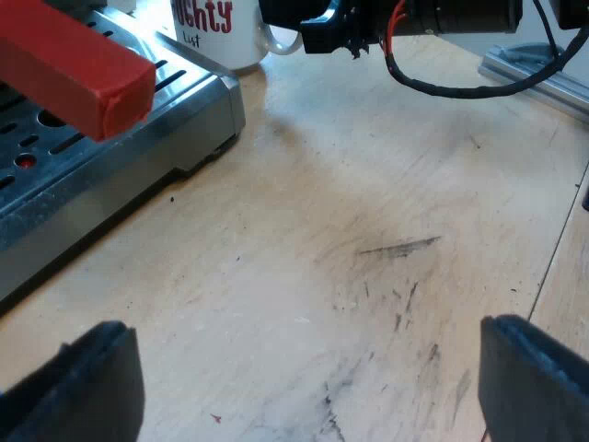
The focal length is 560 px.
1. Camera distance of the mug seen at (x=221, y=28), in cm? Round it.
43 cm
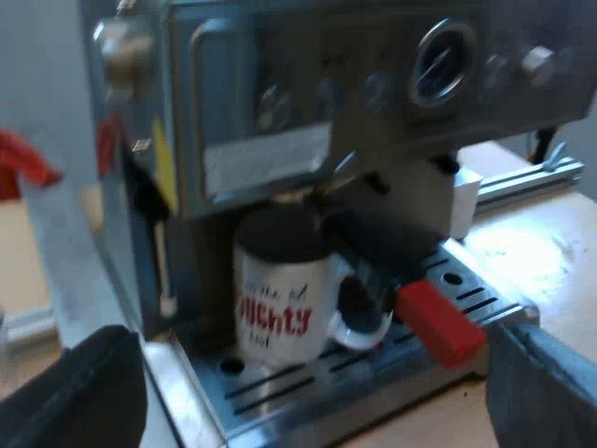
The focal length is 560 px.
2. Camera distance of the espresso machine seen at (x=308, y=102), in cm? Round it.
28 cm
